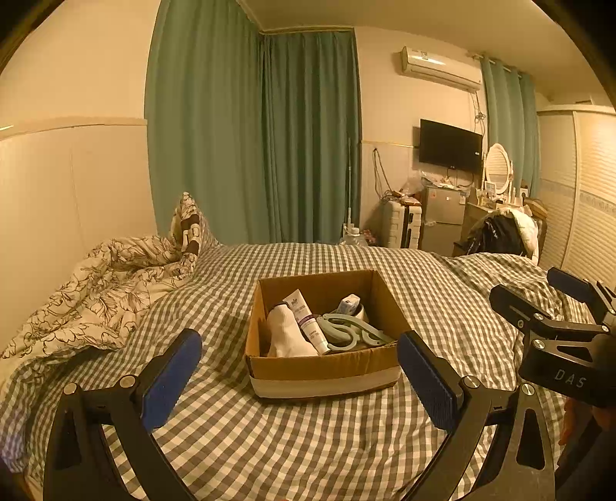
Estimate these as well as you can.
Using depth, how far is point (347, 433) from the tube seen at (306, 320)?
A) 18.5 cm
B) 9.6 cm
A
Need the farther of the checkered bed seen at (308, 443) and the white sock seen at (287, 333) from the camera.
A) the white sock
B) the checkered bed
A
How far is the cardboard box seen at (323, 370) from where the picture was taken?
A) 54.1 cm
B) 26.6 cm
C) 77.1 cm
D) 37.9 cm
B
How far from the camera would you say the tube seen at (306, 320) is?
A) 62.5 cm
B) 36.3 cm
B
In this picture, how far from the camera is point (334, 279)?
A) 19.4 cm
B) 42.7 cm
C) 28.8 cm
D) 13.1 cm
B
